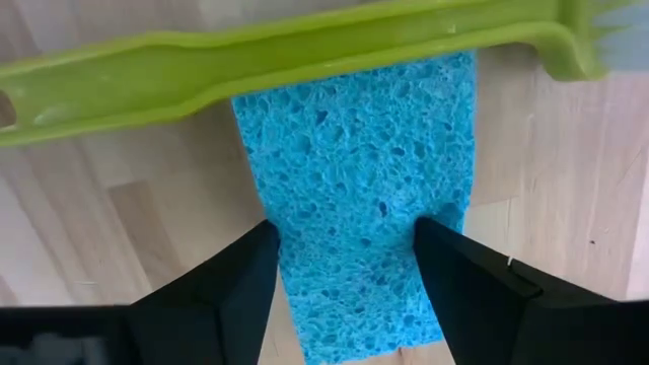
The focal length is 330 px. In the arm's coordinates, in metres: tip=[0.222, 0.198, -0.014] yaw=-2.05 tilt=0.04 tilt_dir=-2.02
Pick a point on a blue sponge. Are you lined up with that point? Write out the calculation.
Blue sponge: at (354, 173)
Going straight down, the gripper lands at: (354, 235)
Offset right in the picture: about -0.001 m
Offset up in the picture: about 0.024 m
Picture right, in the arm's axes = (cos(yaw), sin(yaw)) = (cos(-2.05), sin(-2.05)) = (-0.461, -0.887)
Picture up, in the arm's axes = (-sin(yaw), cos(yaw)) = (0.887, -0.461)
Move = offset right * picture right + offset up * picture up = -0.001 * (-0.461, -0.887) + 0.024 * (0.887, -0.461) = (0.022, -0.010) m
New position = tip + move = (0.222, 0.198) + (0.022, -0.010) = (0.244, 0.188) m
Distance to move = sqrt(0.022^2 + (-0.010)^2) = 0.024 m
Lined up (within 0.02 m)? 0.024 >= 0.02, so no
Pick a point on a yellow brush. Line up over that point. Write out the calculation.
Yellow brush: at (284, 56)
Going straight down, the gripper lands at: (354, 235)
Offset right in the picture: about -0.020 m
Offset up in the picture: about 0.056 m
Picture right, in the arm's axes = (cos(yaw), sin(yaw)) = (cos(-2.05), sin(-2.05)) = (-0.461, -0.887)
Picture up, in the arm's axes = (-sin(yaw), cos(yaw)) = (0.887, -0.461)
Move = offset right * picture right + offset up * picture up = -0.020 * (-0.461, -0.887) + 0.056 * (0.887, -0.461) = (0.059, -0.008) m
New position = tip + move = (0.222, 0.198) + (0.059, -0.008) = (0.281, 0.190) m
Distance to move = sqrt(0.059^2 + (-0.008)^2) = 0.060 m
Lined up before the move (within 0.02 m)? 0.060 >= 0.02, so no
